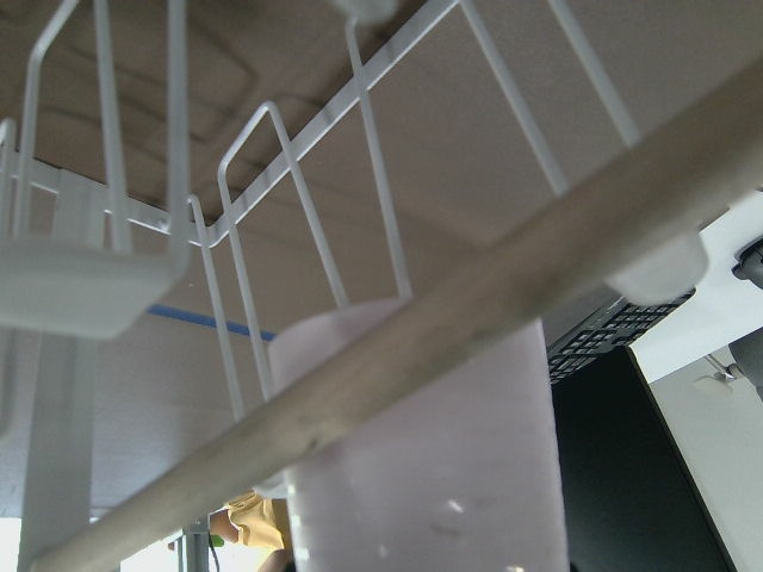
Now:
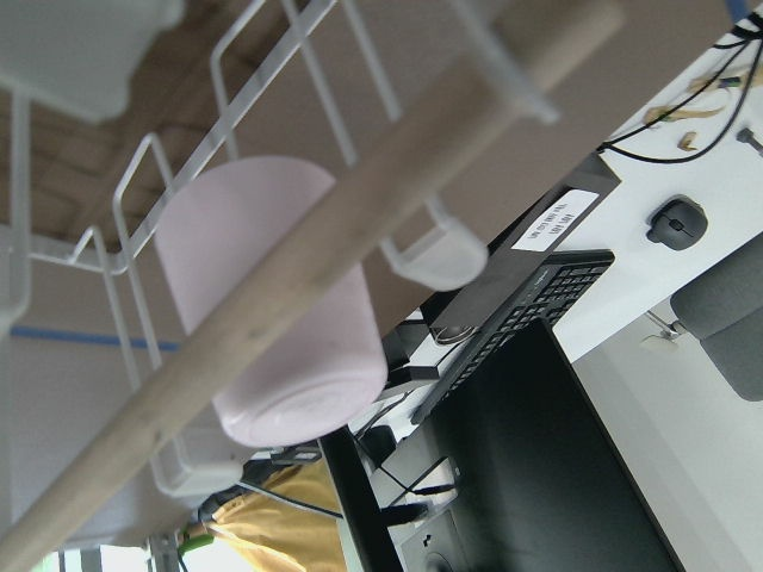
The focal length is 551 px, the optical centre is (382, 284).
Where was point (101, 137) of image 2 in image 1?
[216, 100]
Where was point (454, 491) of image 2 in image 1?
hidden
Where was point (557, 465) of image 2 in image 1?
[629, 507]
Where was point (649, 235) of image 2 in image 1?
[735, 270]
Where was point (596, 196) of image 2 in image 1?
hidden
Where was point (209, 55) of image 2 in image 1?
[344, 20]
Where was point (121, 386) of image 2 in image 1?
[185, 366]
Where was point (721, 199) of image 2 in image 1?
out of view
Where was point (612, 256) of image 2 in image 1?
[693, 289]
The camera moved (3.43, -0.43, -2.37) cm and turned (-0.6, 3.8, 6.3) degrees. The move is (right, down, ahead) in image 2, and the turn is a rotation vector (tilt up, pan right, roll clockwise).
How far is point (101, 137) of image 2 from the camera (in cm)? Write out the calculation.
Same point in image 1: (216, 100)
Lens distortion: small
Corrected for the turn = (216, 100) rotated by (0.6, -3.8, -6.3) degrees = (154, 111)
Disparity in x = 154 - 101 = 53 px
Pixels from centre = 154 - 382 = -228 px
Depth = (focal length * move right - pixels from centre * move ahead) / disparity = (551 * 3.43 - (-228) * (-2.37)) / 53 = (1889.93 - 540.36) / 53 = 1349.57 / 53 = 25.5 cm
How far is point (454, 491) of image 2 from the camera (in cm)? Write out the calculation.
Same point in image 1: hidden, so can't triangulate
Depth ≈ 58.3 cm
